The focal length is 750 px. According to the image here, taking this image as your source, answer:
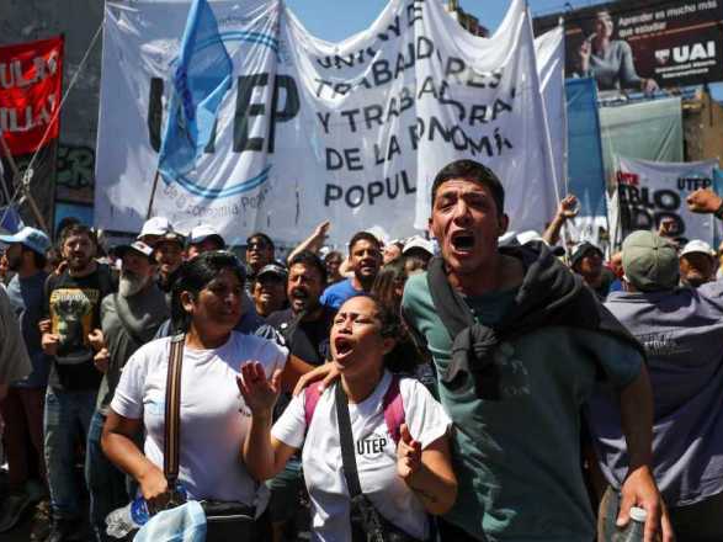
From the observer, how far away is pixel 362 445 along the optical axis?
2.44 m

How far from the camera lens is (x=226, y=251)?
300 centimetres

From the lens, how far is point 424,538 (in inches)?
93.8

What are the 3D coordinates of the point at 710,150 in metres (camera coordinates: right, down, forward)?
(17.29, -5.96, 37.86)

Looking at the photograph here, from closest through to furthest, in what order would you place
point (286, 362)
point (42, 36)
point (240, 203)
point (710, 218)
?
point (286, 362) < point (240, 203) < point (710, 218) < point (42, 36)

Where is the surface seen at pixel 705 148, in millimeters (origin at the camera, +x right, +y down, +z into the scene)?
(16716, -5968, 37130)

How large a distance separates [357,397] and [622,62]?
40239mm

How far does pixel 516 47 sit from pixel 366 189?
5.82 feet

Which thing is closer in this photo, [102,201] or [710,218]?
[102,201]

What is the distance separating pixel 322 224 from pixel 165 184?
1.49m

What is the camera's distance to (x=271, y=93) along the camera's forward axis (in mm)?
6800

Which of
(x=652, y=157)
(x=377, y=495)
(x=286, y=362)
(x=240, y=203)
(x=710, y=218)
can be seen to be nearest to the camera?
(x=377, y=495)

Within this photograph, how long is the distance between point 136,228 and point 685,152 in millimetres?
32029

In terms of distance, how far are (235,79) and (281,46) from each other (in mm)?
549

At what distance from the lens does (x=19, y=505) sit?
5.32 m

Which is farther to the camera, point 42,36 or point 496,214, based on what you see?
point 42,36

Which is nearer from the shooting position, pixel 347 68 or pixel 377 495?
pixel 377 495

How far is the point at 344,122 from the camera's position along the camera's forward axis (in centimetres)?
681

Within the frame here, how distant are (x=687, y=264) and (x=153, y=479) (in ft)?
11.4

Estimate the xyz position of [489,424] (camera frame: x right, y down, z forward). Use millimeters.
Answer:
(330, 396, 1958)

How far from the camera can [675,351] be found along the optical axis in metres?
3.14

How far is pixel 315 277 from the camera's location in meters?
4.24

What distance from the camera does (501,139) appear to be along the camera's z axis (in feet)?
21.3
